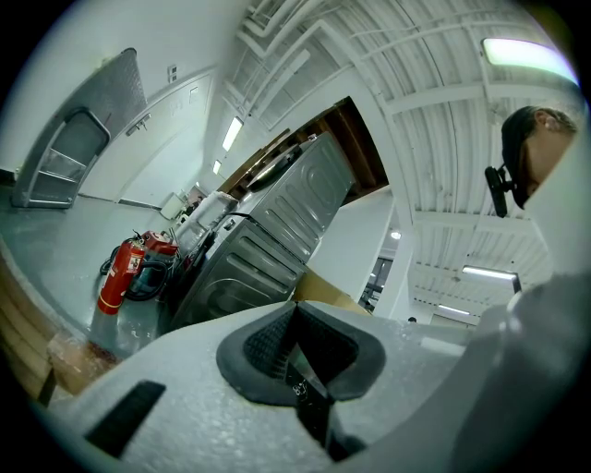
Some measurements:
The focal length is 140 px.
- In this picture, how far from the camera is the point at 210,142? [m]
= 2.95
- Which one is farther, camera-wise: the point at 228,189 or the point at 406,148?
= point at 228,189
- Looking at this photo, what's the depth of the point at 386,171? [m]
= 1.47
